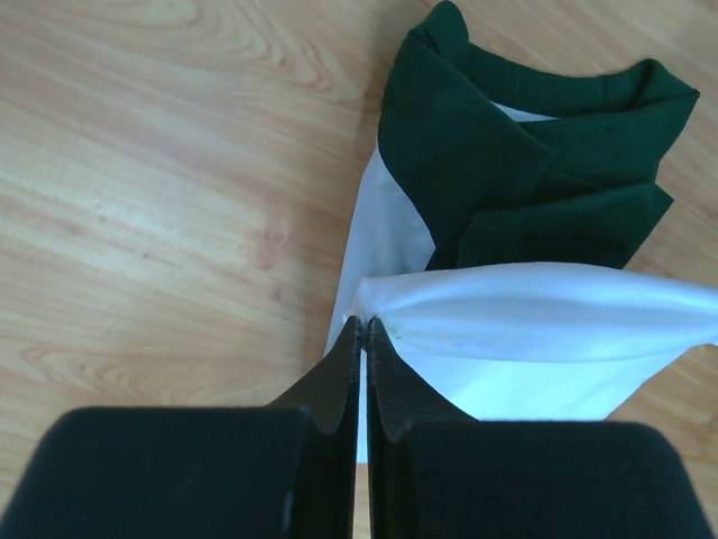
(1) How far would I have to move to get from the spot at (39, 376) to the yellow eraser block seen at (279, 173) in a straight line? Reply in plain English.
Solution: The camera can't see the yellow eraser block from here.
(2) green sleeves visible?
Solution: Yes
